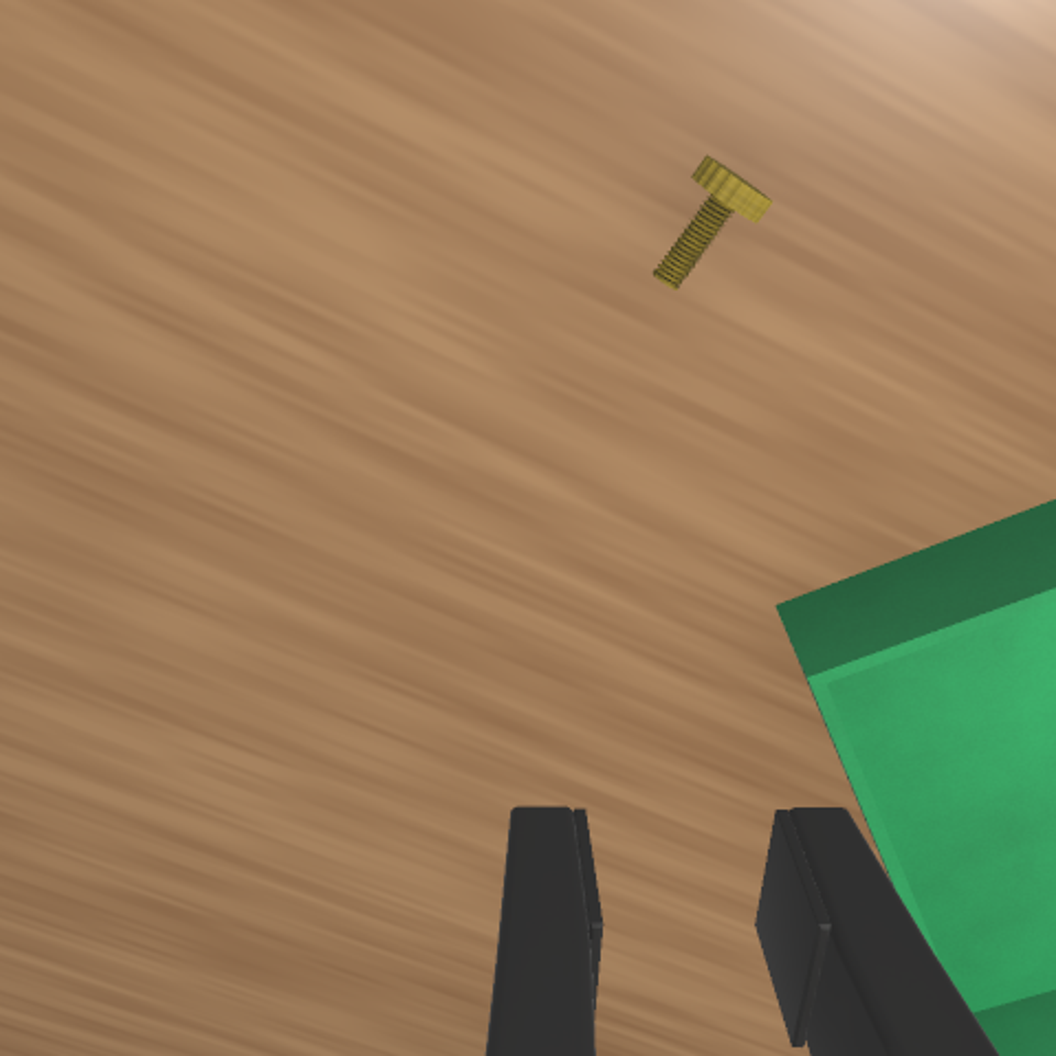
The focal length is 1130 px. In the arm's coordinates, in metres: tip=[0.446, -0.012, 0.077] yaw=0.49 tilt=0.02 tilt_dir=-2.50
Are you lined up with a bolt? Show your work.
Bolt: at (709, 218)
Where the gripper would land: (576, 419)
Offset right in the picture ≈ 0.020 m
Offset up in the picture ≈ 0.042 m
Picture right, in the arm's axes = (cos(yaw), sin(yaw)) = (cos(0.49), sin(0.49)) = (0.882, 0.471)
Picture up, in the arm's axes = (-sin(yaw), cos(yaw)) = (-0.471, 0.882)
Move = offset right · picture right + offset up · picture up = 0.020 · (0.882, 0.471) + 0.042 · (-0.471, 0.882) = (-0.002, 0.046) m
Goal = tip + move = (0.446, -0.012) + (-0.002, 0.046) = (0.444, 0.034) m
Length of the move = √((-0.002)² + 0.046²) = 0.046 m
Lined up (within 0.02 m)? 0.046 ≥ 0.02, so no
